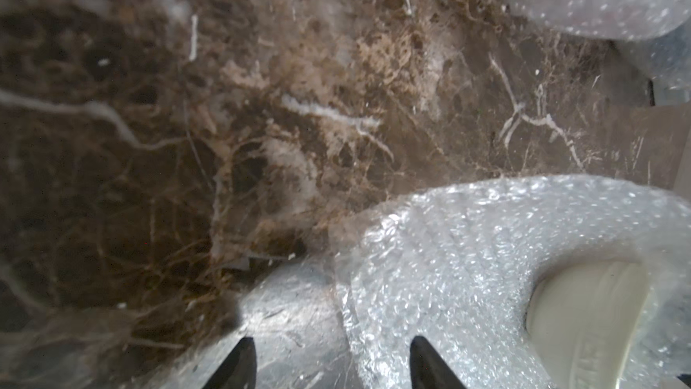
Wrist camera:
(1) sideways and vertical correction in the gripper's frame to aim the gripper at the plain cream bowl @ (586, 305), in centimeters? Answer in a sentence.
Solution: Aligning the claw with the plain cream bowl @ (586, 305) in the gripper frame takes 18.5 centimeters to the right and 5.9 centimeters down.
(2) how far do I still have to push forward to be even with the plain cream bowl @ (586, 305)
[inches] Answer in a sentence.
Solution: Moving straight along its axis, the tool tip reaches the level of the plain cream bowl @ (586, 305) after 3.0 inches.
